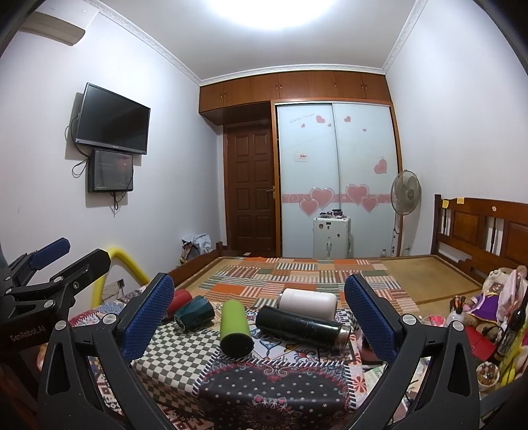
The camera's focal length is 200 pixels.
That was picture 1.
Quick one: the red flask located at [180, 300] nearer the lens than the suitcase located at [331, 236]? Yes.
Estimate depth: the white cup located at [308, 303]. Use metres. About 0.43 m.
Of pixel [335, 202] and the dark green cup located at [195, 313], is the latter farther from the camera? No.
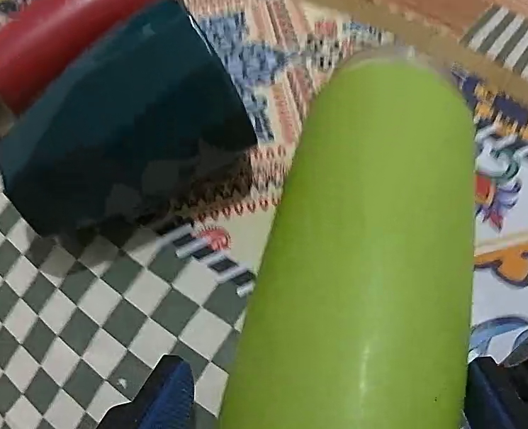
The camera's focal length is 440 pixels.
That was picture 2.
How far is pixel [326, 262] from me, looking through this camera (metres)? About 0.10 m.
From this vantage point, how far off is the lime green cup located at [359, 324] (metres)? About 0.09 m.
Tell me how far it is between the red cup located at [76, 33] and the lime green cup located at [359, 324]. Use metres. About 0.18 m.
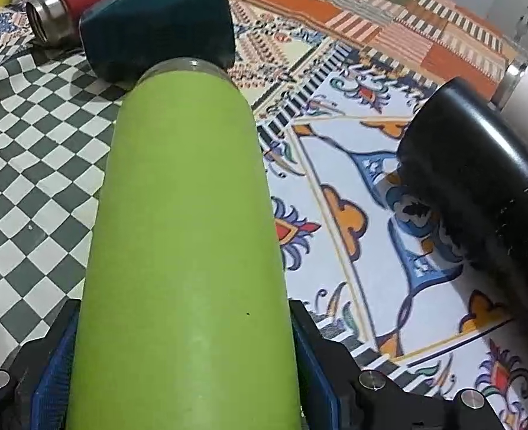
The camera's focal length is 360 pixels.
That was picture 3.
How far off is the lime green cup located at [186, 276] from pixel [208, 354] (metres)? About 0.02 m.
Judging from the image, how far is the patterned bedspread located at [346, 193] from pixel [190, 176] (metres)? About 0.11 m.
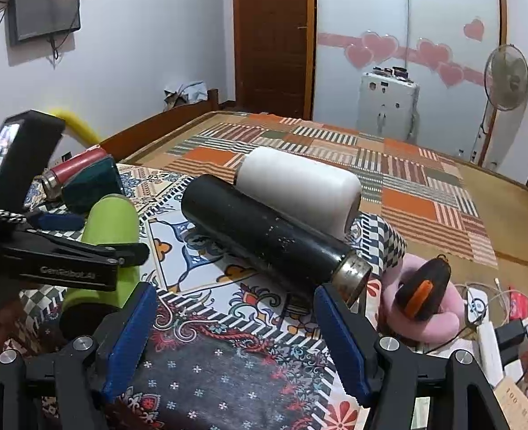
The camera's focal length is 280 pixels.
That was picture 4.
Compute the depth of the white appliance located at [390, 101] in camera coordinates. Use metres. About 1.50 m.
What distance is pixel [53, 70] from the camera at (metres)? About 0.96 m.
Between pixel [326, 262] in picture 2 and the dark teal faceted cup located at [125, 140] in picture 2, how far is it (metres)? About 0.07 m.
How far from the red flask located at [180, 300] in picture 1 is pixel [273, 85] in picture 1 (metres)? About 2.59 m.
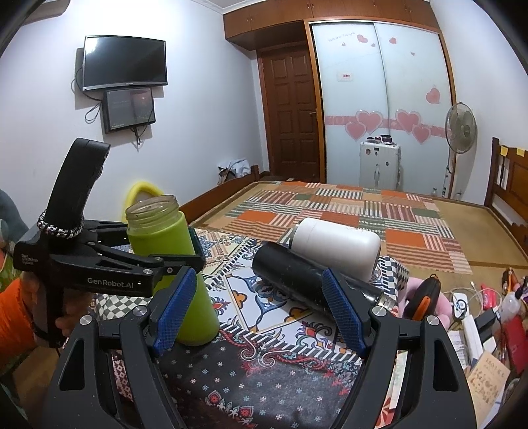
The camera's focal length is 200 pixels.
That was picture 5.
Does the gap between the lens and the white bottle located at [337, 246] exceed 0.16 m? Yes.
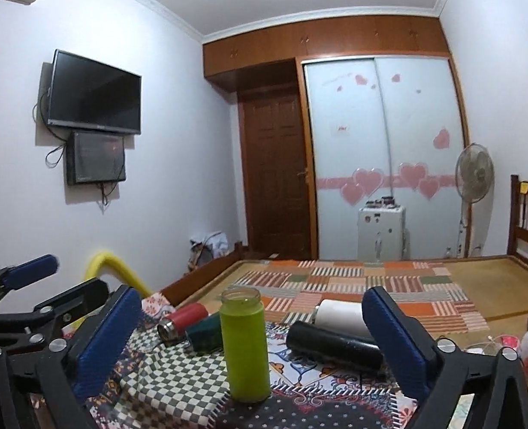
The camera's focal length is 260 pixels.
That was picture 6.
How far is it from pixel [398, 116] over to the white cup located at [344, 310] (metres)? About 2.15 m.
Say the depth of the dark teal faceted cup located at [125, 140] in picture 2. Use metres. About 0.13 m.
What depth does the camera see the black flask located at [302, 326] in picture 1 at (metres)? About 0.37 m.
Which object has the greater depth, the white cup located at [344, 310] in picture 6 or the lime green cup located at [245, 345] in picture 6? The white cup.
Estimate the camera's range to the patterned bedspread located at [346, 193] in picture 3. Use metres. About 0.19 m.
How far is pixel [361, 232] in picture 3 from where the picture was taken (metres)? About 0.18 m.
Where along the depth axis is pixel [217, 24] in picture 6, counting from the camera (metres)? About 2.19 m.
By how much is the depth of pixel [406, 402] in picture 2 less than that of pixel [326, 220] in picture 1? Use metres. 1.83 m.
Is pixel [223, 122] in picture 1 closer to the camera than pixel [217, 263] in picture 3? No.
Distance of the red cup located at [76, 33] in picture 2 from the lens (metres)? About 0.18 m.
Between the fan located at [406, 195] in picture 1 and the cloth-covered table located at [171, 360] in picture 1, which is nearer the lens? The cloth-covered table.
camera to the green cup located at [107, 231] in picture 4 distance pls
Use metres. About 0.21 m.
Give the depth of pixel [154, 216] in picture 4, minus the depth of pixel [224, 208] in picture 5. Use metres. -0.80 m.
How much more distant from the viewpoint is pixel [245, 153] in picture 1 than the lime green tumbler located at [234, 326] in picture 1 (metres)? About 2.69 m.
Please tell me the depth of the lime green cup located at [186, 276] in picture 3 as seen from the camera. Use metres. About 0.08 m.
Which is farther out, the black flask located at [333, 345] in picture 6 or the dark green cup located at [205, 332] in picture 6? The dark green cup.
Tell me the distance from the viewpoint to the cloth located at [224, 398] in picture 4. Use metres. About 0.16 m.
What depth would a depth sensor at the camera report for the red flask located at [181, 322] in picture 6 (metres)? About 0.52 m.
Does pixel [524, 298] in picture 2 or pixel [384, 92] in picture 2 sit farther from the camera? Pixel [524, 298] in picture 2.
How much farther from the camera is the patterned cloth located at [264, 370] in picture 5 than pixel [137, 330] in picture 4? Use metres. 0.10 m.
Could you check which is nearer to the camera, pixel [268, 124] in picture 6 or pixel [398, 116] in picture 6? Pixel [398, 116] in picture 6.
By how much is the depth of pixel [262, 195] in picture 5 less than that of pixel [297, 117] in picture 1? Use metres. 0.93 m.
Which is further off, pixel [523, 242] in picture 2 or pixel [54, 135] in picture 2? Pixel [523, 242] in picture 2.
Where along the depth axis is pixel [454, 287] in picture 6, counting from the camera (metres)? About 0.97 m.
